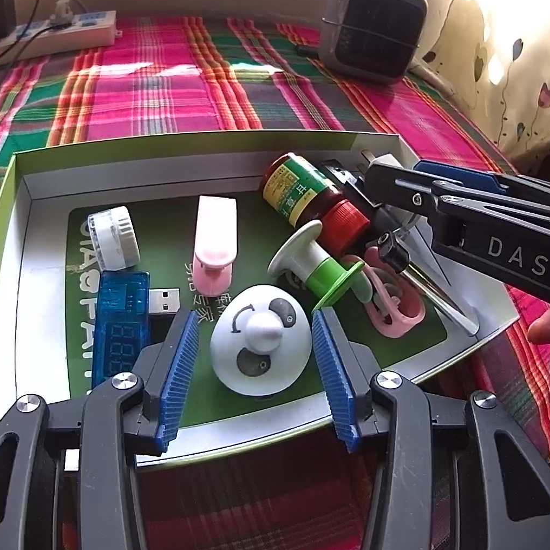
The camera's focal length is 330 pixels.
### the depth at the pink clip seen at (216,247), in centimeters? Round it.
~14 centimeters

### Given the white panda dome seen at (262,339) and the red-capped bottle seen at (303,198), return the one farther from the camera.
the red-capped bottle

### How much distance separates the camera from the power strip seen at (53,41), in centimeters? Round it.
~27 centimeters

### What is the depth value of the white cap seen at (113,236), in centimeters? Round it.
~13 centimeters

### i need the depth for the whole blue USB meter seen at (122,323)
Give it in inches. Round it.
~5 inches

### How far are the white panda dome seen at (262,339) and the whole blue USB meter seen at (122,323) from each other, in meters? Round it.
~0.05 meters

